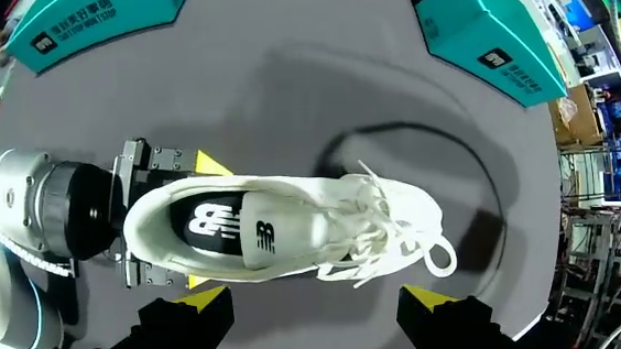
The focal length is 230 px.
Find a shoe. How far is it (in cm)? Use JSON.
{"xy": [356, 227], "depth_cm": 17.9}
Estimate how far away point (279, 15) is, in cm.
24.1
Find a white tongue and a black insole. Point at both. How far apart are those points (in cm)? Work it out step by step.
White tongue: at (282, 228), depth ≈ 16.6 cm
Black insole: at (206, 217), depth ≈ 18.9 cm
Offset across the image ≈ 7.1 cm
Depth offset = 18.9 − 16.6 = 2.3 cm
Distance = √(offset across the image² + depth offset²) = √(7.1² + 2.3²) = 7.5 cm
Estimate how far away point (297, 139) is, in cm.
25.0
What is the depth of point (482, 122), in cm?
31.8
